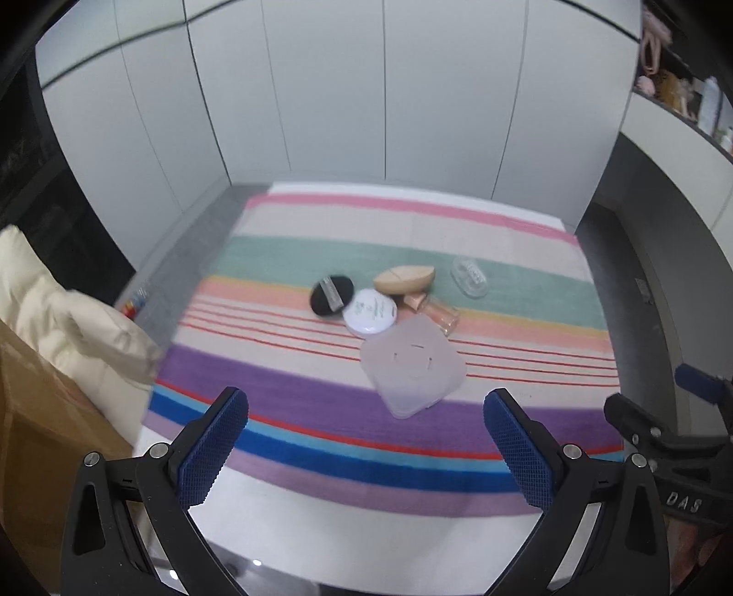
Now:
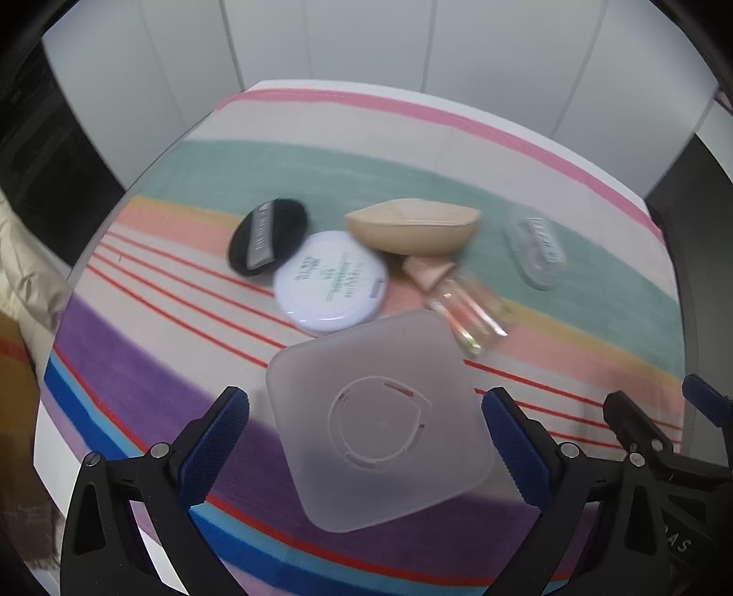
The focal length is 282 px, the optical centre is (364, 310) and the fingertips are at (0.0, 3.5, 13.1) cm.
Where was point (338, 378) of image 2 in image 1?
[391, 348]
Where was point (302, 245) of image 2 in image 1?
[353, 297]
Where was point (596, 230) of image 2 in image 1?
[515, 256]
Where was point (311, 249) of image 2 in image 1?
[358, 298]
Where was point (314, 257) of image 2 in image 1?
[361, 302]
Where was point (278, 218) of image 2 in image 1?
[339, 286]
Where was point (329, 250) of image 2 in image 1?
[367, 298]
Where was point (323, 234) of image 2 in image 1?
[362, 290]
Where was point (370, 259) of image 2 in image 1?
[388, 299]
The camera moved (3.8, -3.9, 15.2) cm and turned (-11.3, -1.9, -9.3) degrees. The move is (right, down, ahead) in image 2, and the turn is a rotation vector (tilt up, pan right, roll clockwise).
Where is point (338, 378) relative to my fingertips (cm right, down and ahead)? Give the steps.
In image 1: (391, 348)
Lens distortion: small
Without the rotation = (391, 348) rotated by (11.3, 1.9, 9.3) degrees = (398, 297)
Disparity in y = 297 - 378 = -81 px
Pixels from centre = 297 - 310 = -13 px
Depth = (focal length * move down - pixels from centre * move ahead) / disparity = (282 * (-3.9) - (-13) * 15.2) / (-81) = (-1099.8 - (-197.6)) / (-81) = -902.2 / (-81) = 11.1 cm
Right of the camera = (x - centre x) * depth / focal length = (338 - 364) * 11.1 / 282 = -1.0 cm
Down from the camera = (y - centre y) * depth / focal length = (378 - 310) * 11.1 / 282 = 2.7 cm
Offset = (right, down, depth) - fingertips = (-1.0, 2.7, 11.1) - (0.0, 3.5, 13.1) = (-1.0, -0.8, -2.0) cm
Would the fingertips close on that exact spot? maybe
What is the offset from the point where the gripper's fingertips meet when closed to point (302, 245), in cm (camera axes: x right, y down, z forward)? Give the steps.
In image 1: (353, 297)
Lens distortion: small
Without the rotation = (353, 297) rotated by (11.3, 1.9, 9.3) degrees = (369, 239)
Disparity in x = 369 - 302 = 67 px
Pixels from centre = 369 - 364 = 5 px
Depth = (focal length * move right - pixels from centre * move ahead) / disparity = (282 * 3.8 - 5 * 15.2) / 67 = (1071.6 - 76) / 67 = 995.6 / 67 = 14.9 cm
Right of the camera ≈ -3.4 cm
Down from the camera ≈ -3.5 cm
Offset = (right, down, depth) - fingertips = (-3.4, -3.5, 14.9) - (0.0, 3.5, 13.1) = (-3.4, -7.0, 1.8) cm
Would the fingertips close on that exact spot? no
